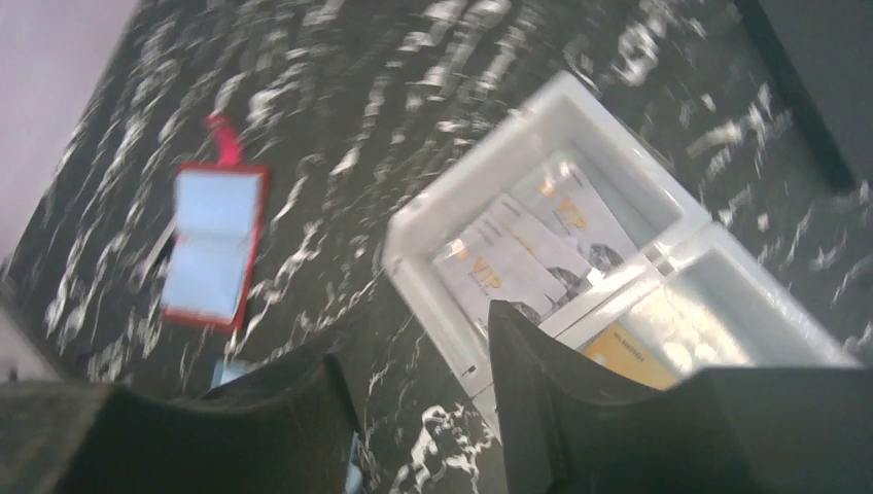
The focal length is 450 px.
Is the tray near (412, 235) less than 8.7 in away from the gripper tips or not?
yes
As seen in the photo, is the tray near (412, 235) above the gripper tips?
yes
